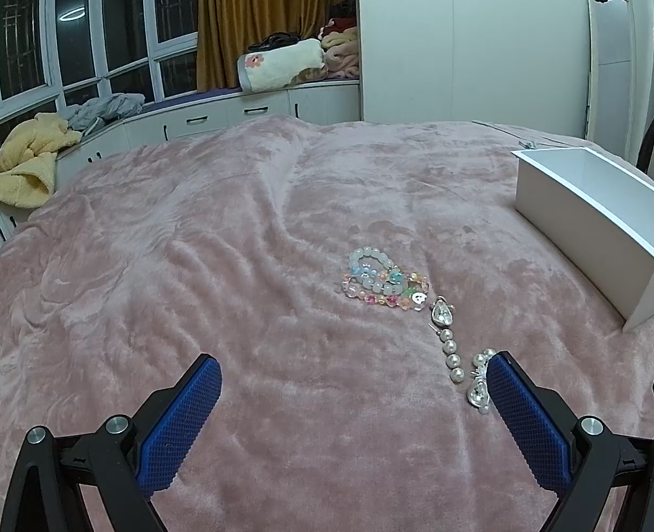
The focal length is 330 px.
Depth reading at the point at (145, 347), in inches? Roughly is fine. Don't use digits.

Ten inches

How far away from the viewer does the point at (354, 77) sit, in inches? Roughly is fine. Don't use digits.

Fifty-nine inches

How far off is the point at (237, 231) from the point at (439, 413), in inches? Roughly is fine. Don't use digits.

Eleven inches

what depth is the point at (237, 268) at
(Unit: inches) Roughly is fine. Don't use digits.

Thirteen inches

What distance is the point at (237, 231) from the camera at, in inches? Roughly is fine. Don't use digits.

Fifteen inches

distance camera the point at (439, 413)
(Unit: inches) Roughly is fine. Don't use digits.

Eight inches

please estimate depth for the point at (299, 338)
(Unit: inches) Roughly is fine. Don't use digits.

Eleven inches

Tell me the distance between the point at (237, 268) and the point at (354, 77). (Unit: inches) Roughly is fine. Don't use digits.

Sixty-one inches

